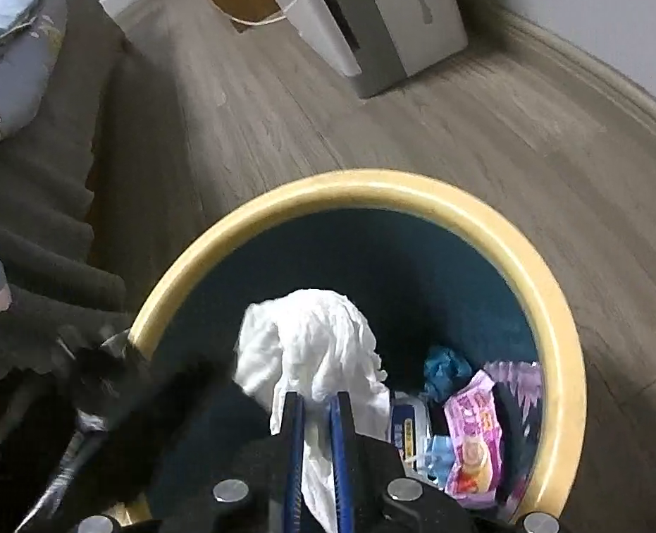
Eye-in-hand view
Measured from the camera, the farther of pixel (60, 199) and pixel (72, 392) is pixel (60, 199).
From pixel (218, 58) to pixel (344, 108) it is 59.4 centimeters.
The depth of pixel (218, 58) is 110.2 centimeters.
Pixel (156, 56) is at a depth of 139.3 centimeters.
